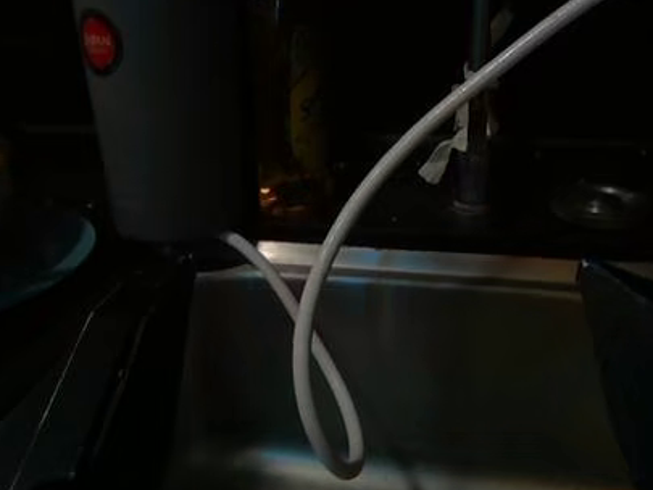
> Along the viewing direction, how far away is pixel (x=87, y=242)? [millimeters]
464
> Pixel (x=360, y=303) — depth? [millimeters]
499
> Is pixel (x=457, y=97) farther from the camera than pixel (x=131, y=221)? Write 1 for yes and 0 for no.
0
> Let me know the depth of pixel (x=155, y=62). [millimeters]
442
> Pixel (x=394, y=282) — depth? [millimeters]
490
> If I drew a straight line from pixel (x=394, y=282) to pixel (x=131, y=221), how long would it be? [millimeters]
207
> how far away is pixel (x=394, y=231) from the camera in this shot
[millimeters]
518
